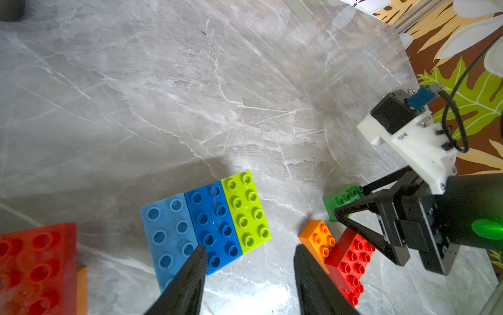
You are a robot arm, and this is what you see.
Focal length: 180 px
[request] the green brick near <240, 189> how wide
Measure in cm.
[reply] 3.0 centimeters
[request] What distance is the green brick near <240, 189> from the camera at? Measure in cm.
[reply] 16.5 centimeters
